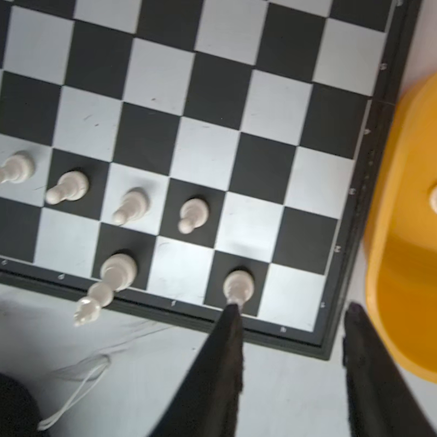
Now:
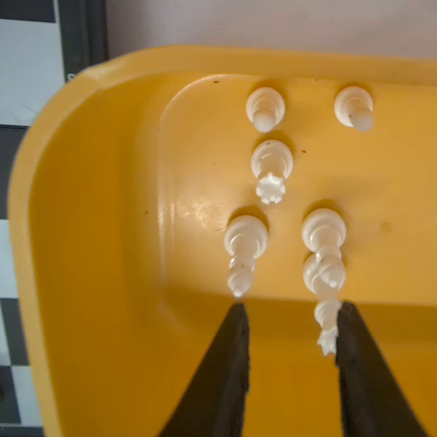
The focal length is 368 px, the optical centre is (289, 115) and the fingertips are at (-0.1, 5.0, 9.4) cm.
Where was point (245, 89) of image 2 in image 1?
out of view
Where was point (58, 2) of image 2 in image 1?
[390, 22]
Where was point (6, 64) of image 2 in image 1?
[348, 51]
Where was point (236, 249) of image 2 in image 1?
out of view
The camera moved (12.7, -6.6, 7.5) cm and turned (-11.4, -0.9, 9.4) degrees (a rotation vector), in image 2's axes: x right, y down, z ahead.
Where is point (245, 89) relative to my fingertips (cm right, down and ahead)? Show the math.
In image 1: out of view, so can't triangulate
Estimated depth: about 15.0 cm
Right of the camera = (x - centre x) * depth / focal length = (245 - 289) * 15.0 / 368 = -1.8 cm
Down from the camera = (y - centre y) * depth / focal length = (89 - 115) * 15.0 / 368 = -1.1 cm
From the fingertips = (right, down, depth) - fingertips = (-1.8, -1.1, 15.0) - (-0.1, 5.0, 9.4) = (-1.7, -6.1, 5.6) cm
If I closed now, would that point be between the fingertips? no
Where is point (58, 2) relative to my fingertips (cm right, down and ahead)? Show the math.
In image 1: (390, 22)
Lens distortion: small
With the camera's turn undone = (390, 22) rotated by (11.4, 0.9, -9.4) degrees = (380, -79)
Parallax in x = 380 - 58 = 322 px
Pixels from centre = 380 - 289 = 91 px
Depth = (focal length * move right - pixels from centre * move ahead) / parallax = (368 * 12.7 - 91 * 7.5) / 322 = (4673.6 - 682.5) / 322 = 3991.1 / 322 = 12.4 cm
Right of the camera: about -7.8 cm
Down from the camera: about -3.6 cm
From the fingertips = (right, down, depth) - fingertips = (-7.8, -3.6, 12.4) - (-0.1, 5.0, 9.4) = (-7.7, -8.6, 3.0) cm
If I closed now, would that point be between the fingertips? no
